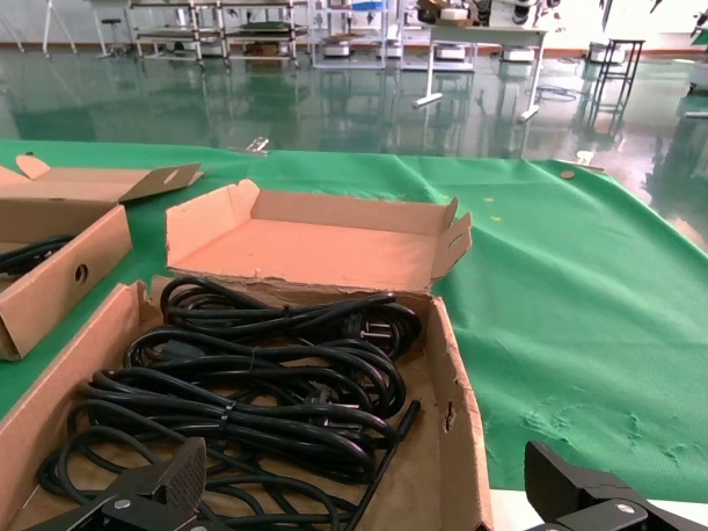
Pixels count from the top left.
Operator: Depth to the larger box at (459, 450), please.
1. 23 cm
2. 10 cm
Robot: 1
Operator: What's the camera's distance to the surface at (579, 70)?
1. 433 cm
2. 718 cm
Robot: 1
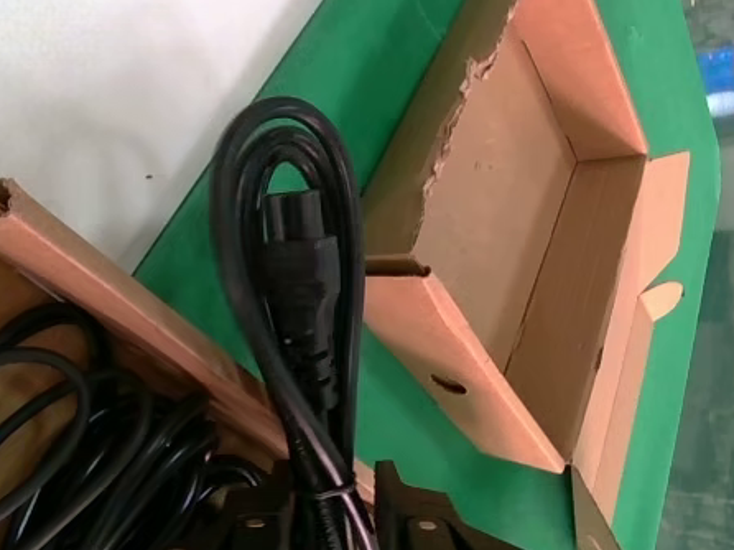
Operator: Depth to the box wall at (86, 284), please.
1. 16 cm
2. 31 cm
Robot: 1
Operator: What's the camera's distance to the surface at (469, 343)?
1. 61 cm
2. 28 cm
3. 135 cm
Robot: 2
